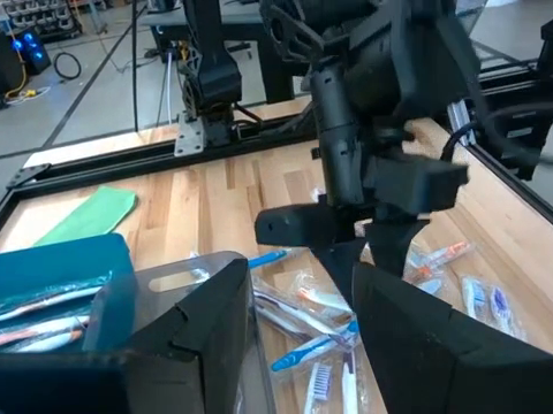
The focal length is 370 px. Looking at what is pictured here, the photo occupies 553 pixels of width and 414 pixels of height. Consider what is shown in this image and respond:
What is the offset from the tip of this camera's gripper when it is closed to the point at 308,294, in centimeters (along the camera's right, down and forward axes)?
(2.3, 6.6, 25.6)

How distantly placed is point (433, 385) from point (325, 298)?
0.978 feet

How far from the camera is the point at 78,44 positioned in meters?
4.816

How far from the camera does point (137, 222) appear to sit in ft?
1.737

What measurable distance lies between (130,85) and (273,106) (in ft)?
10.951

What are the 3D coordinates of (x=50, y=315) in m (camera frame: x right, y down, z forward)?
(-0.255, 0.122, 0.408)

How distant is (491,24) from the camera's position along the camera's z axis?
135.48 inches

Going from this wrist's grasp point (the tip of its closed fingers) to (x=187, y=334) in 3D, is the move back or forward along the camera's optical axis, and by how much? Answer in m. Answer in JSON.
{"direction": "back", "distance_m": 0.046}

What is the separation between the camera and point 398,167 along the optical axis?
252 mm

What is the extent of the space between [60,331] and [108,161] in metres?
0.359

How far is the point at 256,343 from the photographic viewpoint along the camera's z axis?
35.2cm

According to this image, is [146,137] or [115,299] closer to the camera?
[115,299]

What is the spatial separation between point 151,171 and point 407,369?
615 millimetres

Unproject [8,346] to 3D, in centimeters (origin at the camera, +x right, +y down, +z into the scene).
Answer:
(-28.0, 14.6, 37.7)

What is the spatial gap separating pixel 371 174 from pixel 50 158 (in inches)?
26.57

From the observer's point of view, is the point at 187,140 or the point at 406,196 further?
the point at 187,140

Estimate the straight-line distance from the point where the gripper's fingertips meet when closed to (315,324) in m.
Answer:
0.242

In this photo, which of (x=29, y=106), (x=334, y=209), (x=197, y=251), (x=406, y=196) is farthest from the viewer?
(x=29, y=106)

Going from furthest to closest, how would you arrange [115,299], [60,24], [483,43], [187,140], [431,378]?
[60,24] → [483,43] → [187,140] → [115,299] → [431,378]

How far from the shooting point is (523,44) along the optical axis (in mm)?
2972

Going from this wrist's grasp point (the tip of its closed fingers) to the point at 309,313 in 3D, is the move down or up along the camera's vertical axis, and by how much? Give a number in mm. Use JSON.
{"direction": "down", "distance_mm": 79}

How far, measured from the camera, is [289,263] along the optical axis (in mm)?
428

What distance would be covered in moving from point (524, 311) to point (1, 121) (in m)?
4.179

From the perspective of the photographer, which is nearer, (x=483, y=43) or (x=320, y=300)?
(x=320, y=300)

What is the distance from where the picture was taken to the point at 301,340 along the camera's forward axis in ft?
1.130

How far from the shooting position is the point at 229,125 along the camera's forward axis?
630 millimetres

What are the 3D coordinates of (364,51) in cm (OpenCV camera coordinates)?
(5.9, -10.5, 25.2)
